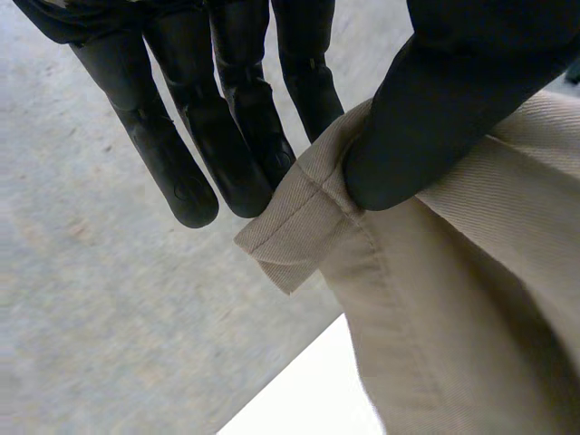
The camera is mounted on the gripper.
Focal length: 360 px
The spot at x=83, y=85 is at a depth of 59.2 centimetres.
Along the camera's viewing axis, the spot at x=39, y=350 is 54.0 centimetres out.
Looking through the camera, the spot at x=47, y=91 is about 57.6 centimetres away.
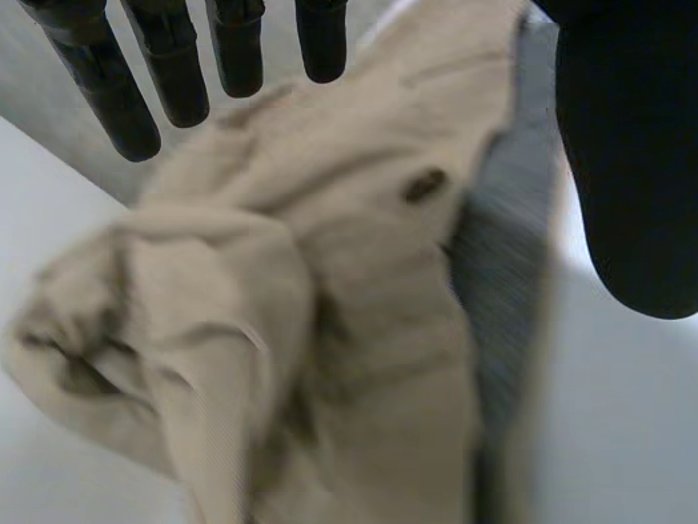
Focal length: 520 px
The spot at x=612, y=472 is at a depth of 11.7 centimetres.
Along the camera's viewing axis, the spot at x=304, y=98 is 40.9 centimetres out.
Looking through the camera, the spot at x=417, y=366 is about 15.9 centimetres away.
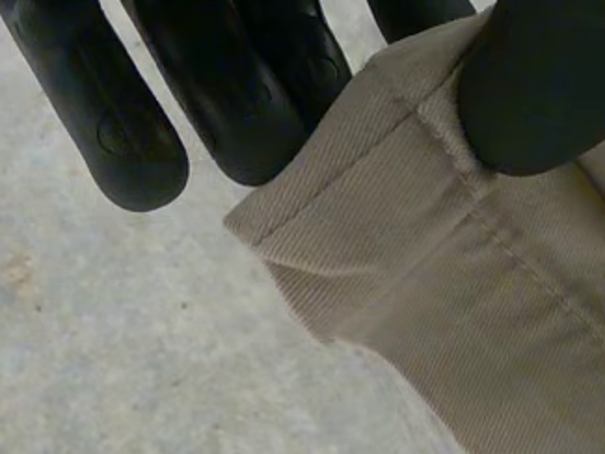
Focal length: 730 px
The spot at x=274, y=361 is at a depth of 65.8 centimetres.
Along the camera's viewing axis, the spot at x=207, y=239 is 66.6 centimetres out.
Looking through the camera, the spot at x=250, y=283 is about 66.6 centimetres away.
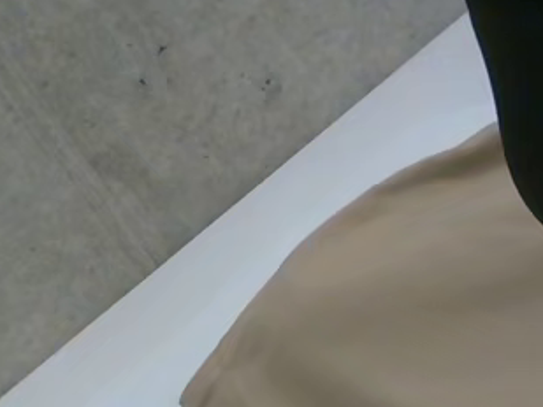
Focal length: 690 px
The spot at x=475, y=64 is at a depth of 62.0 centimetres.
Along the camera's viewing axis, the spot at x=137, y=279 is 64.9 centimetres out.
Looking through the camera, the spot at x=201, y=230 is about 68.0 centimetres away.
